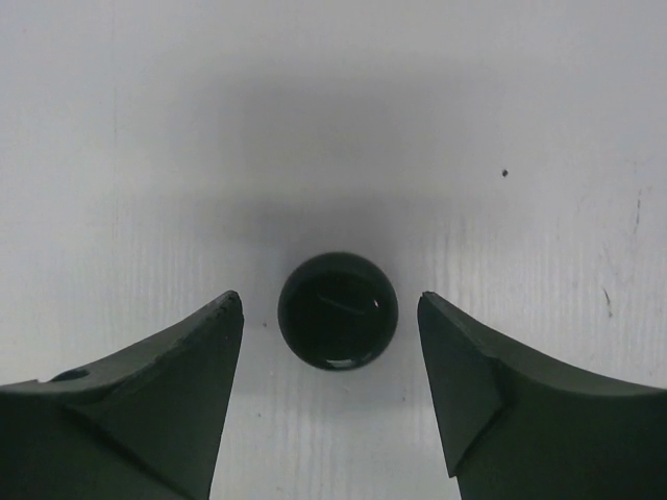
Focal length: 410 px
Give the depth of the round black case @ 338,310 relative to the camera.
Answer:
Roughly 16.0 centimetres
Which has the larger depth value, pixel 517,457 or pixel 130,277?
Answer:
Pixel 130,277
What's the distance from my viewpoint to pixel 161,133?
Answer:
Roughly 17.7 centimetres
